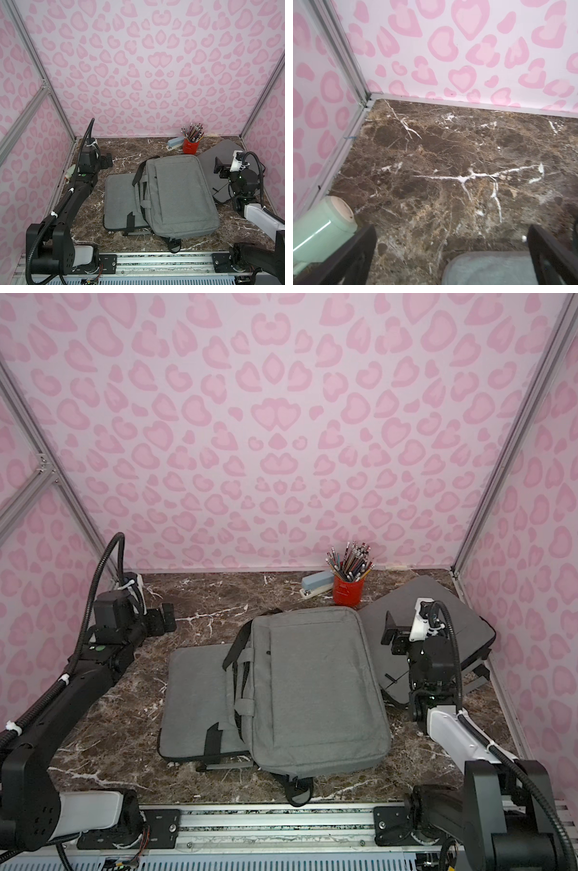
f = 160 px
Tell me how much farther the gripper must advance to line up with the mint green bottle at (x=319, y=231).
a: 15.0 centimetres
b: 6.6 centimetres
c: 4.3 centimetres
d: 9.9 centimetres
b
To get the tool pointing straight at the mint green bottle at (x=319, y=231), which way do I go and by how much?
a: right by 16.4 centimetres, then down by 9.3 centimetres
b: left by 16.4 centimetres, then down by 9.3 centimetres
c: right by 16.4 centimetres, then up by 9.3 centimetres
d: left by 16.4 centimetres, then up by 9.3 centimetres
b
